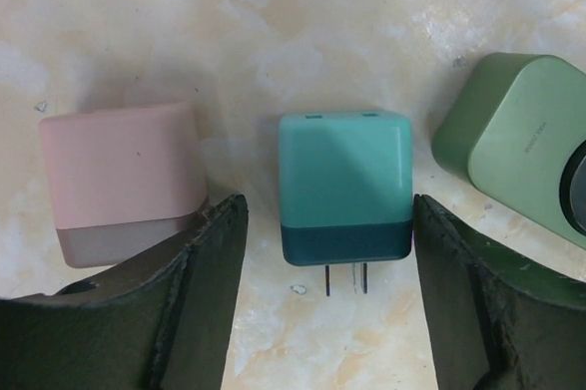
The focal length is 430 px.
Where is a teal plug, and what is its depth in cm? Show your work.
Location: (344, 150)
Edge pixels: (344, 112), (348, 263)
Size in pixels = √((348 − 344)² + (263 − 112)²) = 151 px
Physical size ≈ 4.5 cm
Depth = focal length × physical size ÷ size in pixels = 430 × 4.5 ÷ 151 = 12.8 cm
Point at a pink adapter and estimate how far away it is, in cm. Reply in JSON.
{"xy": [121, 153], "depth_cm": 12.0}
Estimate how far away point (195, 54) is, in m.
0.141
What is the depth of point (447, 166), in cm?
14.3
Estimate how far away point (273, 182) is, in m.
0.153
